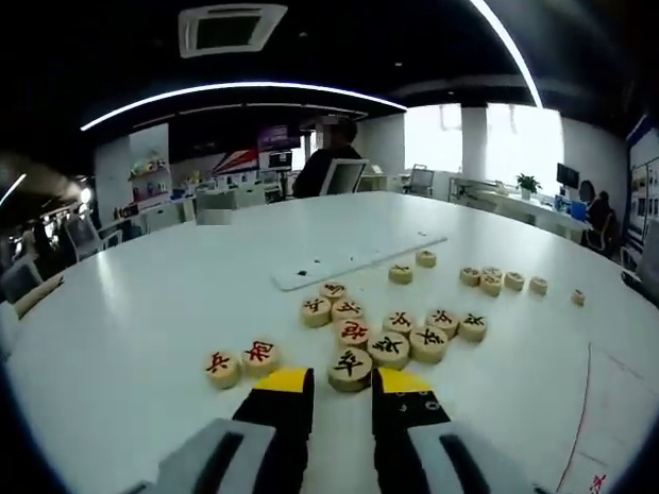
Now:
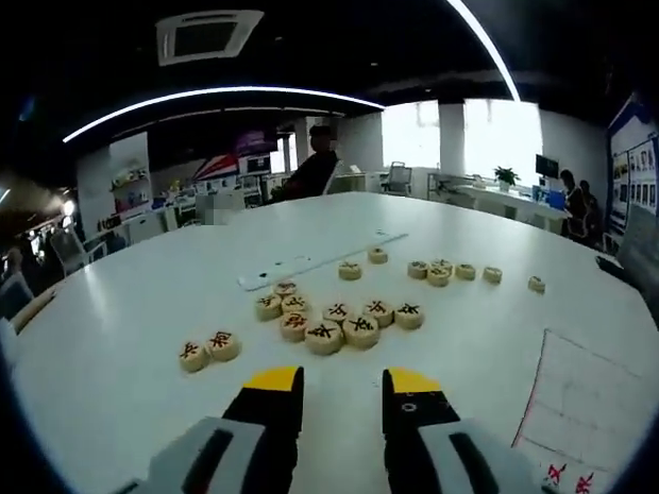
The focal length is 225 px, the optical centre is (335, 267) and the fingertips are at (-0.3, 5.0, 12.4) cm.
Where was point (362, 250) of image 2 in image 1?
[408, 251]
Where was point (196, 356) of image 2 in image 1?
[227, 371]
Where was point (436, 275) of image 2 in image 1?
[490, 283]
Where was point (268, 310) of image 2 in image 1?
[316, 316]
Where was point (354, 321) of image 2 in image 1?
[422, 333]
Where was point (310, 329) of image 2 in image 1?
[373, 342]
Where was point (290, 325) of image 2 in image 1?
[348, 336]
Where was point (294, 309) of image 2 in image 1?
[349, 316]
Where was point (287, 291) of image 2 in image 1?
[336, 294]
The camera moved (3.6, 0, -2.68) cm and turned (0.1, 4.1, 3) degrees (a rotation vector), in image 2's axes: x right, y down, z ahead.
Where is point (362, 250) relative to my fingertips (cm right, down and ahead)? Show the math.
Same point in image 1: (408, 251)
Lens distortion: small
Without the rotation = (408, 251) rotated by (-0.1, -4.1, -3) degrees = (390, 248)
Shift in x = 390 - 362 = 28 px
Pixels from centre = 390 - 335 = 55 px
Depth = (focal length · move right - pixels from centre · move ahead) / shift = (225 · 3.6 - 55 · (-2.68)) / 28 = (810 - (-147.4)) / 28 = 957.4 / 28 = 34.2 cm
Right of the camera = (x - centre x) · depth / focal length = (362 - 335) · 34.2 / 225 = 4.1 cm
Down from the camera = (y - centre y) · depth / focal length = (250 - 267) · 34.2 / 225 = -2.6 cm
Offset = (right, down, depth) - fingertips = (4.1, -2.6, 34.2) - (-0.3, 5.0, 12.4) = (4.4, -7.6, 21.8) cm
Between the fingers? no
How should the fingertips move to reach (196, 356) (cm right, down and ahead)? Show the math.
Same point in image 1: (227, 371)
Lens distortion: too large to triangulate
Depth ≈ 13.4 cm
Right of the camera ≈ -10.3 cm
Down from the camera ≈ 6.6 cm
Offset = (right, down, depth) - fingertips = (-10.3, 6.6, 13.4) - (-0.3, 5.0, 12.4) = (-10.0, 1.6, 1.0) cm
Between the fingers? no
